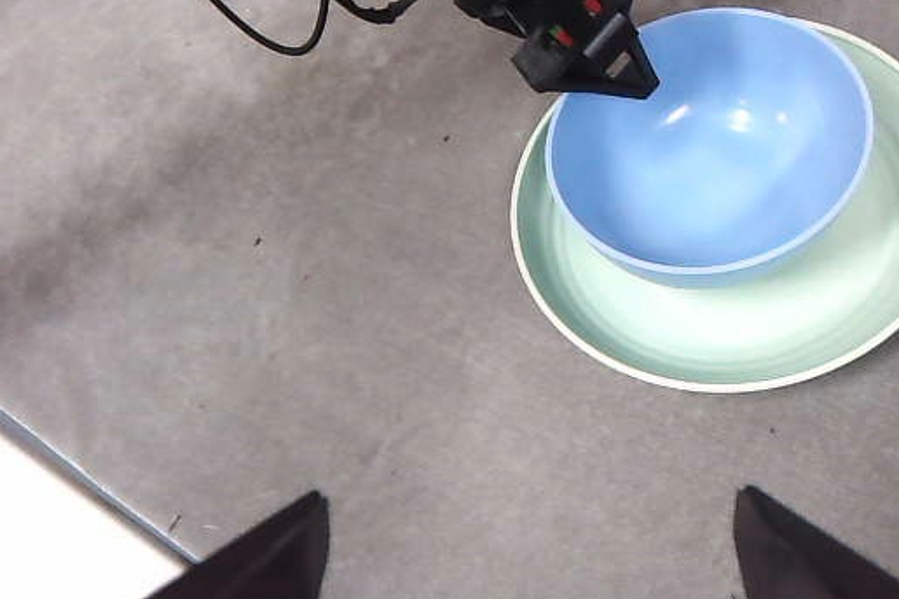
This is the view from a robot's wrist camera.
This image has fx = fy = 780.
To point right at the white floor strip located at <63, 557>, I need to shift 234 mm to the left and 179 mm down.
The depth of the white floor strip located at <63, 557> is 395 mm.
